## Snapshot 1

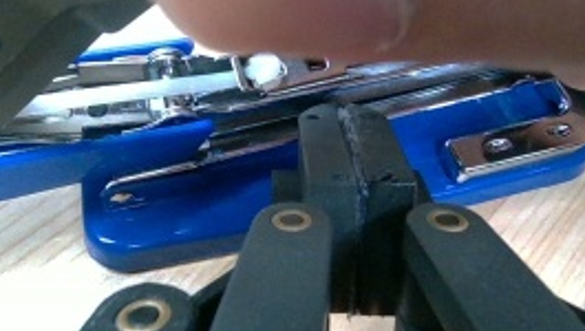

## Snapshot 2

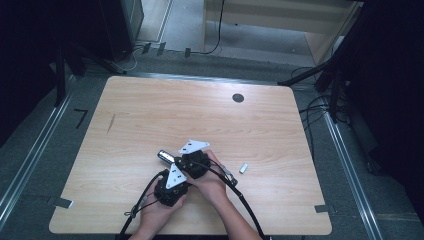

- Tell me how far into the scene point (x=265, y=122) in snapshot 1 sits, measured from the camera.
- Around 0.099 m
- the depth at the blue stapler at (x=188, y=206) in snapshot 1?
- Around 0.108 m
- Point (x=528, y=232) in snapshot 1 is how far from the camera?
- Around 0.122 m
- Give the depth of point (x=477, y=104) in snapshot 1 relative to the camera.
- Around 0.124 m
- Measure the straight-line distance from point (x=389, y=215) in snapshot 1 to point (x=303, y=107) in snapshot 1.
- Around 0.033 m
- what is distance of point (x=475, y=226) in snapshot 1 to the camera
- Around 0.071 m
